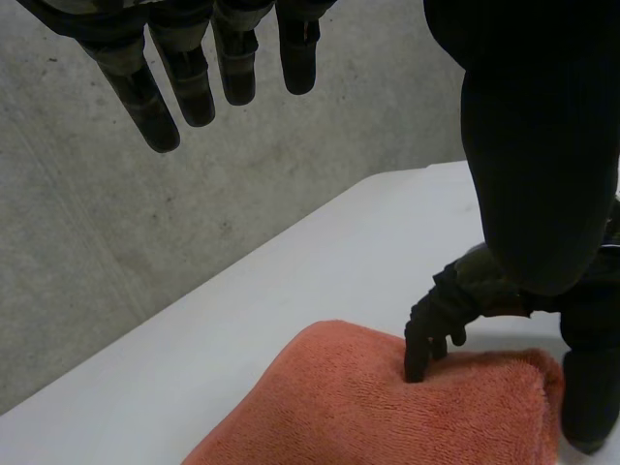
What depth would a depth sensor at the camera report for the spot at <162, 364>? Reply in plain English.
The spot at <162, 364> sits about 49.1 cm away.
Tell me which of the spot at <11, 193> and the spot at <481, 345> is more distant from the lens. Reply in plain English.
I'd go with the spot at <11, 193>.
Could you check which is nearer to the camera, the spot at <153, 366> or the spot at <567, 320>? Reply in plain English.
That's the spot at <567, 320>.
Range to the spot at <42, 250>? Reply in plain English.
I'd say 56.0 cm.
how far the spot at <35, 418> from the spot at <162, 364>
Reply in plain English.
Roughly 17.9 cm.
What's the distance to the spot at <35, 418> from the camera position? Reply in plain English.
Approximately 48.9 cm.
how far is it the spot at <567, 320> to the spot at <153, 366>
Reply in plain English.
~46.6 cm
